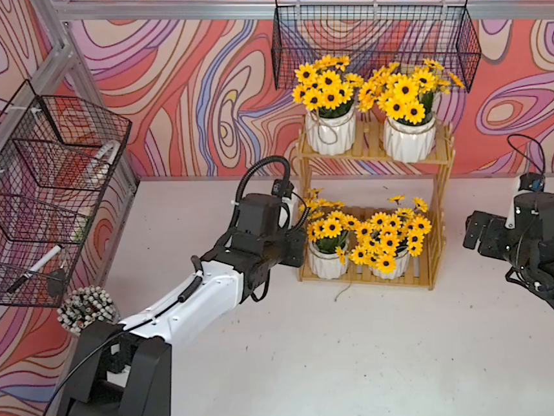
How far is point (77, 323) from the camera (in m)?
0.765
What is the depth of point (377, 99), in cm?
78.1
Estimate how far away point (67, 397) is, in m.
0.465
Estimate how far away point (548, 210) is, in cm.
62.5
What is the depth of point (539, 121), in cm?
115.7
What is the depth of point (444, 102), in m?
1.115
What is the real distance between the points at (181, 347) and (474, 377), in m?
0.591
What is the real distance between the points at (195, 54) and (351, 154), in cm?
41.9
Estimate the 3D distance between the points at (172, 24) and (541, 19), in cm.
75.3
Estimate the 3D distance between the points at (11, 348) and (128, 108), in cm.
56.5
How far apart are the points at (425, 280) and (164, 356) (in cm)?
65.5
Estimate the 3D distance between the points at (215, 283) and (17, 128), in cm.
46.8
